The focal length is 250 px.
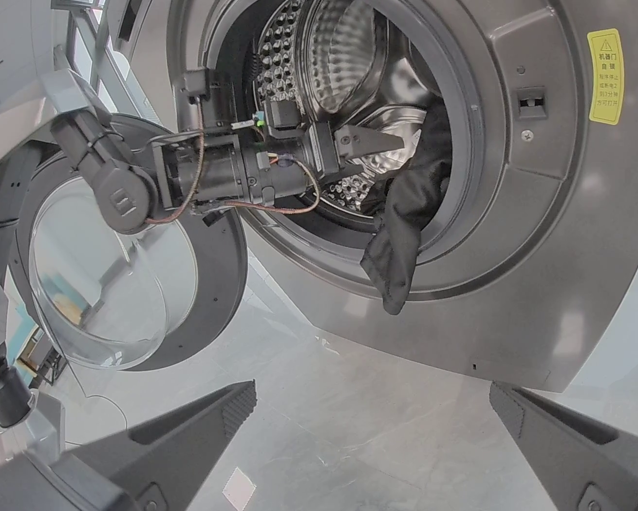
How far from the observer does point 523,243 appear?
0.549ft

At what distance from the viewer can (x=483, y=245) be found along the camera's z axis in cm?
19.8

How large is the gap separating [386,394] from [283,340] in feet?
1.16

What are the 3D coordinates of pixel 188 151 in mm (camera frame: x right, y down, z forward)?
(-114, -88, 201)

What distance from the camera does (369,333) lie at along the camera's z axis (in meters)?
0.49

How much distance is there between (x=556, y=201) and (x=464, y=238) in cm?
9.0

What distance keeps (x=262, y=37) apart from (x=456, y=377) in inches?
24.70

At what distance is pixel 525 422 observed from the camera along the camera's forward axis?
6.0cm

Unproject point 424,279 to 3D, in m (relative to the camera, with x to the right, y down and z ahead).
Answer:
(0.124, 0.029, 0.280)

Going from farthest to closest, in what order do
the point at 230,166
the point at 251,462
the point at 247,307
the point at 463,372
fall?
the point at 247,307
the point at 251,462
the point at 463,372
the point at 230,166

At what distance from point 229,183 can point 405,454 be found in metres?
0.50

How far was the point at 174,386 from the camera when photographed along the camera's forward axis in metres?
0.80

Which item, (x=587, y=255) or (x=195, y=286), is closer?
(x=587, y=255)

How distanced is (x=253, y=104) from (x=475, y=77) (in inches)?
11.98

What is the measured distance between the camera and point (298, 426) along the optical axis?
50.4cm

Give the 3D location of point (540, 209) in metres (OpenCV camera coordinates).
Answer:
(0.161, -0.035, 0.141)

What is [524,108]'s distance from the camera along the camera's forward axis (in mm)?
109

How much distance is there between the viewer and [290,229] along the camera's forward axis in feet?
1.25

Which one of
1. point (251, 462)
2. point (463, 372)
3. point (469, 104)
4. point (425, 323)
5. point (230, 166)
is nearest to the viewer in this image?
point (469, 104)

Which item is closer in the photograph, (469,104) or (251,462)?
(469,104)

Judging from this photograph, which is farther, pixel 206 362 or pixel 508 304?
pixel 206 362

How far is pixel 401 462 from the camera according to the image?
0.35 meters

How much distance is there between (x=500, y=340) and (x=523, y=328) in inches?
1.85
